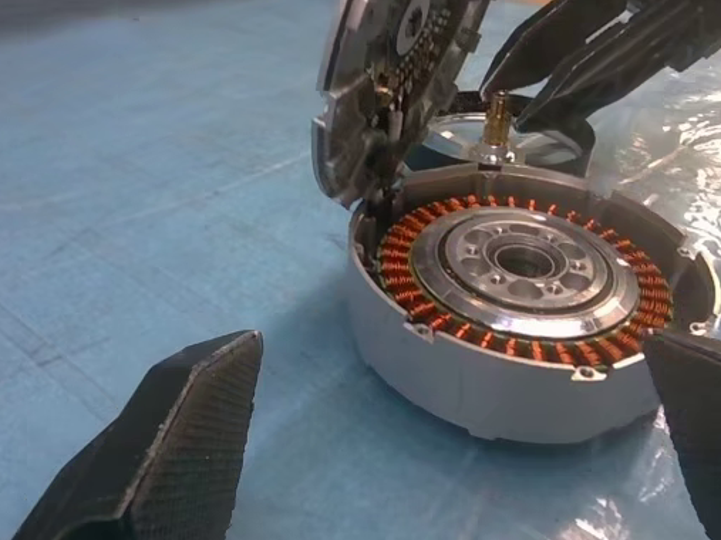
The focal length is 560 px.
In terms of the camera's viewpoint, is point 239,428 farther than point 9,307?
No

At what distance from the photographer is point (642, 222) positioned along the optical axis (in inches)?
6.34

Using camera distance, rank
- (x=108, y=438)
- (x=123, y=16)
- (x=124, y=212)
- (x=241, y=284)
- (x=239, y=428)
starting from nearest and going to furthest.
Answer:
(x=108, y=438) < (x=239, y=428) < (x=241, y=284) < (x=124, y=212) < (x=123, y=16)

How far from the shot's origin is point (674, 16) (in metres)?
0.197

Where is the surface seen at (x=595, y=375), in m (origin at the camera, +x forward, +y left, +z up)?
(0.109, -0.047, -0.021)

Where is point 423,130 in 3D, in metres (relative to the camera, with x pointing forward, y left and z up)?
(0.172, -0.019, 0.042)

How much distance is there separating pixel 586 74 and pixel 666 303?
10.0cm

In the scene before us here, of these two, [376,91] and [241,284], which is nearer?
[376,91]

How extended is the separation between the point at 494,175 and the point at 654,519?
110 mm

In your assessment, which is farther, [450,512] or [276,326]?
[276,326]

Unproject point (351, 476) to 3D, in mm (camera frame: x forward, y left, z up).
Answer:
(122, 2, -46)

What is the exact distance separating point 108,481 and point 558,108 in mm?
193

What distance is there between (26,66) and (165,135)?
13.7 centimetres

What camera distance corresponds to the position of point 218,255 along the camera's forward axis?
19.1 cm

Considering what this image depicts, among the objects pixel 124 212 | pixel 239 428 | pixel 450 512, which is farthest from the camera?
pixel 124 212

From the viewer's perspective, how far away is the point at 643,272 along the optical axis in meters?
0.148

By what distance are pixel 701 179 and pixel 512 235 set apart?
0.157 meters

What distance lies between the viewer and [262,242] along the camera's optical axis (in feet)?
0.651

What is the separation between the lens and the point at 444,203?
176mm

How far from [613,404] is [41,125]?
10.71 inches

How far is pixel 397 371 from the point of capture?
0.421 feet

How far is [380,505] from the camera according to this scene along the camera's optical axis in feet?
0.382

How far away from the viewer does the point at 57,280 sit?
0.178m
